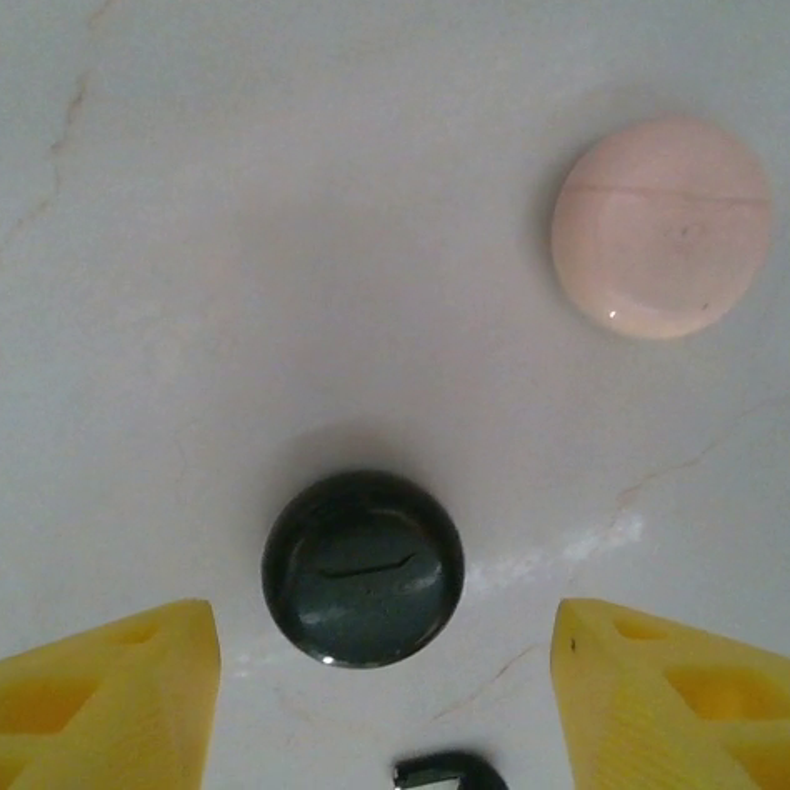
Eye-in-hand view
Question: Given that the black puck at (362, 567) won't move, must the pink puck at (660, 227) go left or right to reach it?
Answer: left

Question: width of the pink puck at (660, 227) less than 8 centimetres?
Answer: yep

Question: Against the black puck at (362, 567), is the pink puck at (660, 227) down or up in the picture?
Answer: up

